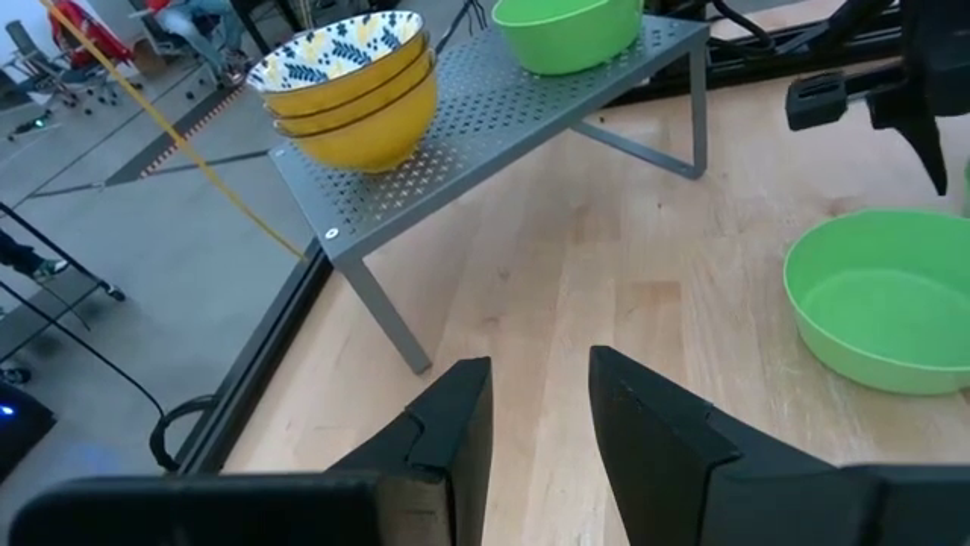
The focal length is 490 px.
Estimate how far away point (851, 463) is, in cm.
25.4
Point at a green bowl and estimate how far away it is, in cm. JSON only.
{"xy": [876, 266], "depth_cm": 31.6}
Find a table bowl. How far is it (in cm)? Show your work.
Pixel: (369, 146)
Endpoints: (307, 154), (433, 111)
Size in the image = sqrt((433 - 307)^2 + (154 - 111)^2) = 133 px
Actual size: about 8.6 cm
Depth = focal length * actual size / size in the image = 490 * 8.6 / 133 = 31.7 cm
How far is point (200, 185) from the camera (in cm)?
288.2
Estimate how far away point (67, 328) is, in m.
2.236
